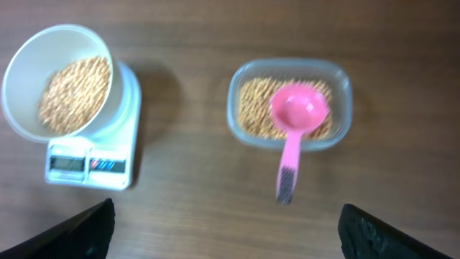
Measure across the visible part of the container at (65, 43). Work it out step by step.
True size ~ 15.9 cm
Edge pixels: (46, 29), (71, 135)
Size in pixels = sqrt((71 - 46)**2 + (135 - 29)**2) = 109 px
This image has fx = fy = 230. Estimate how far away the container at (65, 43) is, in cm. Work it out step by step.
Distance from the camera = focal length * true size / size in pixels = 230 * 15.9 / 109 = 33.6 cm
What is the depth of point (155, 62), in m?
0.423
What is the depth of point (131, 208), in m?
0.383
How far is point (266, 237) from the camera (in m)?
0.352
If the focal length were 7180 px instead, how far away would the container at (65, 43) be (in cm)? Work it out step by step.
Distance from the camera = focal length * true size / size in pixels = 7180 * 15.9 / 109 = 1047.4 cm
